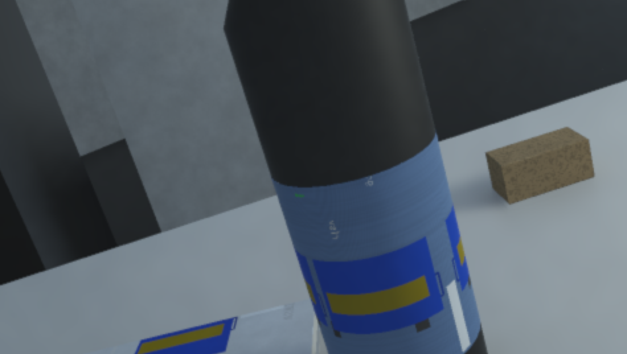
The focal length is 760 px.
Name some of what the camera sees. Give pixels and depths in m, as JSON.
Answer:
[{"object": "box", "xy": [540, 164], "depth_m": 0.627}, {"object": "bottle", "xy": [353, 156], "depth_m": 0.350}]

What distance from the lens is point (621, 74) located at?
106.98 inches

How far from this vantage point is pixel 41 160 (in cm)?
160.9

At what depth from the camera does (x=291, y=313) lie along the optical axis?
0.542 meters

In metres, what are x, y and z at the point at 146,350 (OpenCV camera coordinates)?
(-0.117, 0.122, 0.554)

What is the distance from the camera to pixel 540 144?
0.642 metres

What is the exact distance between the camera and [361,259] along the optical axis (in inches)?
14.52

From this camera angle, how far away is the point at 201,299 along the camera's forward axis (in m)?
0.639

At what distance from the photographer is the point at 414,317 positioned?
1.248 feet

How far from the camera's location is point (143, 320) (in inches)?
24.96

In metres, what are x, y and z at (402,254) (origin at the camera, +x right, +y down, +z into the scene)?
(0.044, 0.038, 0.369)
